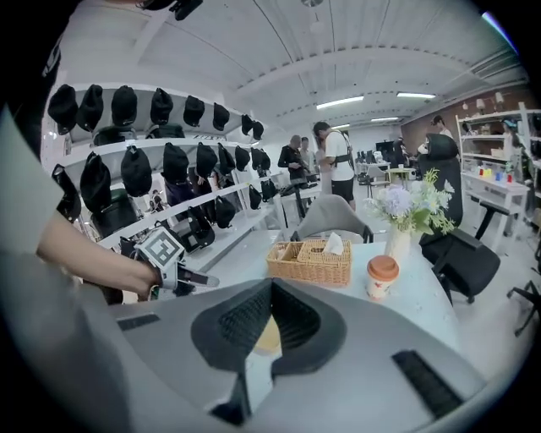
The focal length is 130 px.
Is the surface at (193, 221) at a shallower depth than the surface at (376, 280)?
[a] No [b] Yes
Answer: a
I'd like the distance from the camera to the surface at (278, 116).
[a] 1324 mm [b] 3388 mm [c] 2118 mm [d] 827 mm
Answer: b
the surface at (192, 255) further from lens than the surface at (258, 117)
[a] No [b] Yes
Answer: a
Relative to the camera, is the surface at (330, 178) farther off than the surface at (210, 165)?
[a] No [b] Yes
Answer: b
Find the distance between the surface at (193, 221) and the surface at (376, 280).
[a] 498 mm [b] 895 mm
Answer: b
